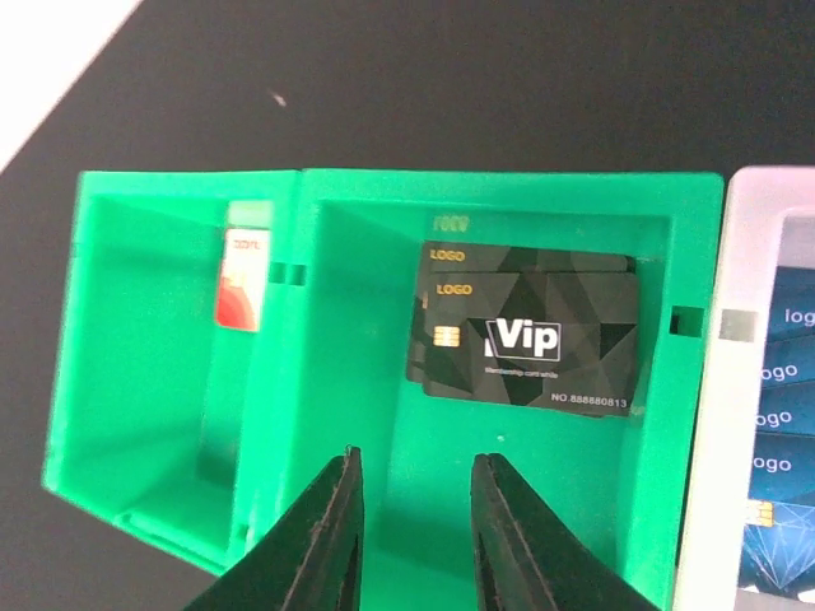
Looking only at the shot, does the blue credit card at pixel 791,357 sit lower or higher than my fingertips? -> higher
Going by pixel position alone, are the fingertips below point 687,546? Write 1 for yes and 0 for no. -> 0
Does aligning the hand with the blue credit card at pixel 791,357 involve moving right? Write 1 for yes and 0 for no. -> 1
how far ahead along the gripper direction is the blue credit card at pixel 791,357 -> 7.0 centimetres
